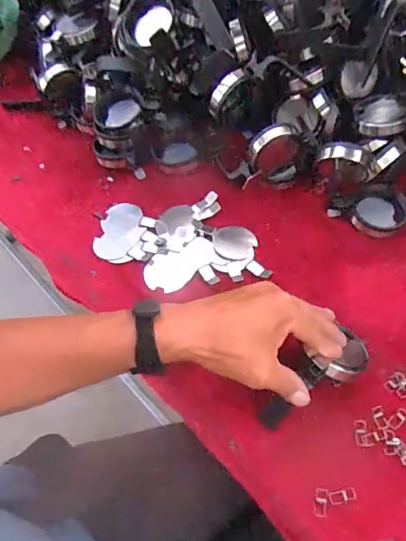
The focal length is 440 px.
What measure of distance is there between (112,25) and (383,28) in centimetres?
35.7

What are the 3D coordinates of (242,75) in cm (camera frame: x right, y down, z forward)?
(4.8, -23.1, 55.4)

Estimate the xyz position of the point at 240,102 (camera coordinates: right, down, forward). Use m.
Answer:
(0.048, -0.214, 0.594)

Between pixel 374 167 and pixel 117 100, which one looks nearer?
pixel 374 167

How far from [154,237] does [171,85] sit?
0.213 metres

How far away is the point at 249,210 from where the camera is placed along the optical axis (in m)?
0.562

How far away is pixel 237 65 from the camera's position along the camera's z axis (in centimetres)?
56.7

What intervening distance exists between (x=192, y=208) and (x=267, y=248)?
0.110 meters

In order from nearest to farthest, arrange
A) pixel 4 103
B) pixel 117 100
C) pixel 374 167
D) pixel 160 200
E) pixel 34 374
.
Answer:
pixel 34 374
pixel 374 167
pixel 160 200
pixel 117 100
pixel 4 103

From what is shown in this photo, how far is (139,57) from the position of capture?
602 mm

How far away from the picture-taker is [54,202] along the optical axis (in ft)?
2.126

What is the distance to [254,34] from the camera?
575 millimetres

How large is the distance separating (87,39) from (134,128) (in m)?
0.153

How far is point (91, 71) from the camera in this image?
2.079ft

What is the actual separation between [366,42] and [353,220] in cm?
21.0

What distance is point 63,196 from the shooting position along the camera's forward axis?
2.129 ft

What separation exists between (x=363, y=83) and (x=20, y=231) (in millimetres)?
522

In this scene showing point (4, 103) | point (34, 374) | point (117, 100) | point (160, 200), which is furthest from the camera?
point (4, 103)

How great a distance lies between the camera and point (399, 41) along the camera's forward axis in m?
0.541

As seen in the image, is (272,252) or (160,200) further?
(160,200)

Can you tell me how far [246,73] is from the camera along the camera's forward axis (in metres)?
0.553

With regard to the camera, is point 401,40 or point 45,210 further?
point 45,210

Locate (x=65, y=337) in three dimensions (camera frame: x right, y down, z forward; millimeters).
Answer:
(-113, 57, 363)
